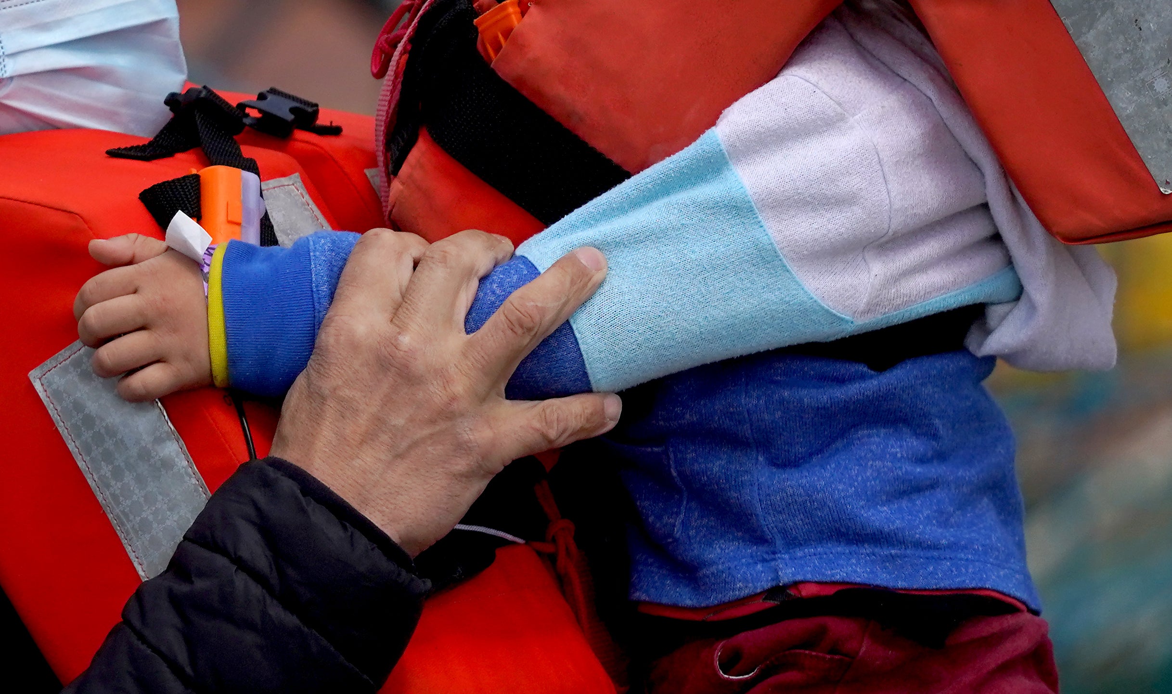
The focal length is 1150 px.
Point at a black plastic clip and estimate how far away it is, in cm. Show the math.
Pixel: (284, 114)
Edges: (237, 104), (341, 127)
Size in pixels = √((341 - 237)² + (127 - 104)²) = 107 px
True size ≈ 5.0 cm
Distance from the camera = focal length · true size / size in pixels = 1150 · 5.0 / 107 = 53.7 cm
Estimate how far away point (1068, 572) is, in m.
0.670
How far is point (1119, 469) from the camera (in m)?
0.657
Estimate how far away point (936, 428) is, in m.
0.465
